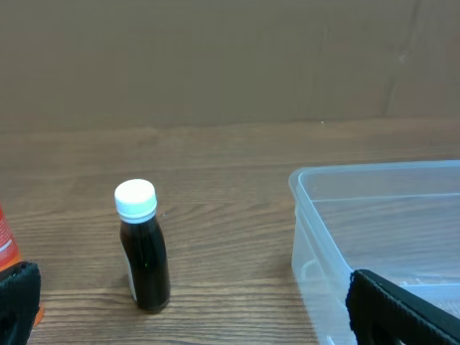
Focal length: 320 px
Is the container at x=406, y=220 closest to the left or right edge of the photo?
right
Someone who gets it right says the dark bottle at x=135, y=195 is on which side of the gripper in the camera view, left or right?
left
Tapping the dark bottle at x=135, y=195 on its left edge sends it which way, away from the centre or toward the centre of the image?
toward the centre
